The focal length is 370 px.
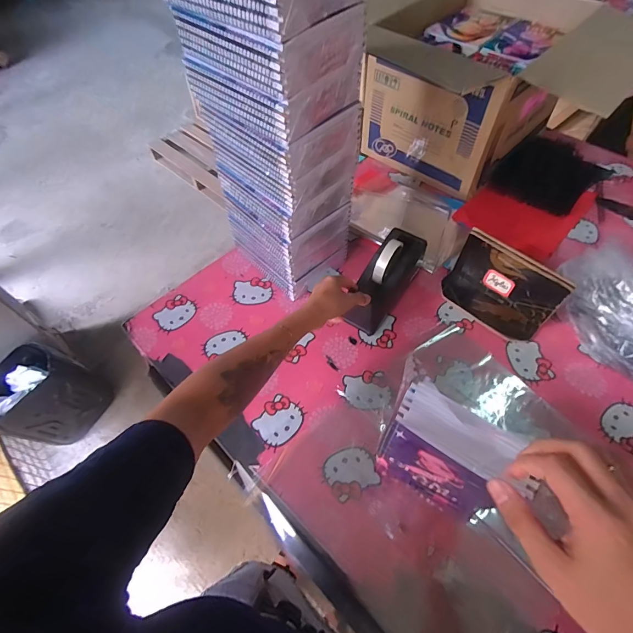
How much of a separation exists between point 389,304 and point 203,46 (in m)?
0.50

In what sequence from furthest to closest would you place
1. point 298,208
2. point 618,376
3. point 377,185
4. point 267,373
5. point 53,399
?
1. point 53,399
2. point 377,185
3. point 618,376
4. point 298,208
5. point 267,373

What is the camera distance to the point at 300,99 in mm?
458

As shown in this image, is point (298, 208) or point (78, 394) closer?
point (298, 208)

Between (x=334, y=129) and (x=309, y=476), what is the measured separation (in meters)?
0.53

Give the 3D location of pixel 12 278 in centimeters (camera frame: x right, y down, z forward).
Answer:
(-170.6, -21.1, 206.6)

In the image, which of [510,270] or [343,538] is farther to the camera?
[510,270]

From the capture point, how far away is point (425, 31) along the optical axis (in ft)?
3.08

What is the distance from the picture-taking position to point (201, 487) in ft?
4.36

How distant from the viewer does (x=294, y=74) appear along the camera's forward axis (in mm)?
426

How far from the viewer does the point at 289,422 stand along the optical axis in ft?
2.05

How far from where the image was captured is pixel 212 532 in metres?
1.31

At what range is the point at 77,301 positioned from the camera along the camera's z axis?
1.93 m

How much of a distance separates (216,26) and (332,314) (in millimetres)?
394

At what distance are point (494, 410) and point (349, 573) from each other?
34.3 cm

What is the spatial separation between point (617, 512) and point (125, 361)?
1.77 metres

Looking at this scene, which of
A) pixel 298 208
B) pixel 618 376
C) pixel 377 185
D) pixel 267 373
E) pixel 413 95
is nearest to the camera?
pixel 267 373

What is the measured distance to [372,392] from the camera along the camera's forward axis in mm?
650

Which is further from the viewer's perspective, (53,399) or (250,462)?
(53,399)

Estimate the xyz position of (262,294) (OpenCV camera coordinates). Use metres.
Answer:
(-0.115, -0.047, 0.782)

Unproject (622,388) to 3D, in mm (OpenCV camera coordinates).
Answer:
(536, 126, 644)

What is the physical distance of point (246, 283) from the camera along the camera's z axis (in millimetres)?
798

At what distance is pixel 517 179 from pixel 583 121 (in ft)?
5.11
